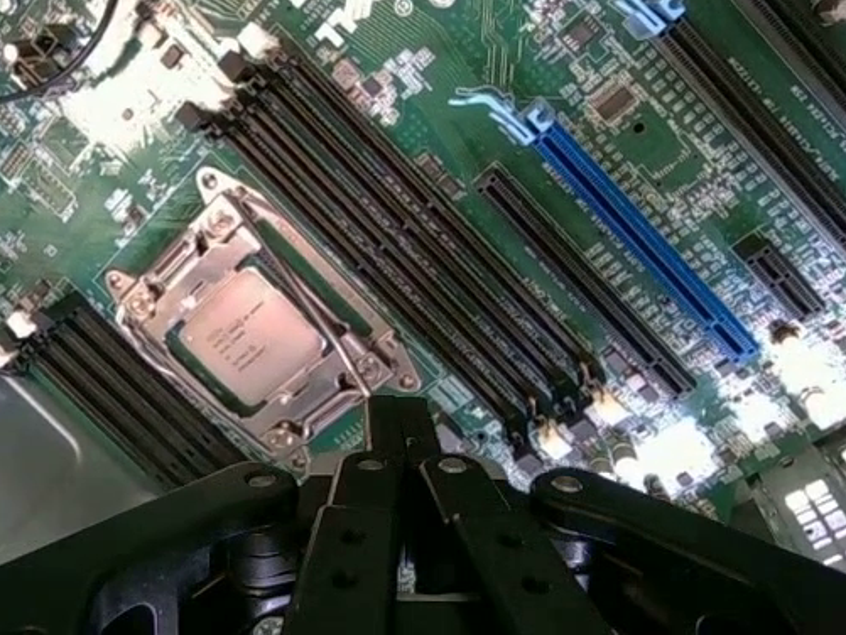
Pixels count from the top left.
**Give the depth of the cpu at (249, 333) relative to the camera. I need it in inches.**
9.0 in

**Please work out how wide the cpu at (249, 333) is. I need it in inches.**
1.6 in

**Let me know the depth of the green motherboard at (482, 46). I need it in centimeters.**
19.0 cm

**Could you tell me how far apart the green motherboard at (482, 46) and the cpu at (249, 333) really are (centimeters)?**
12.0 cm

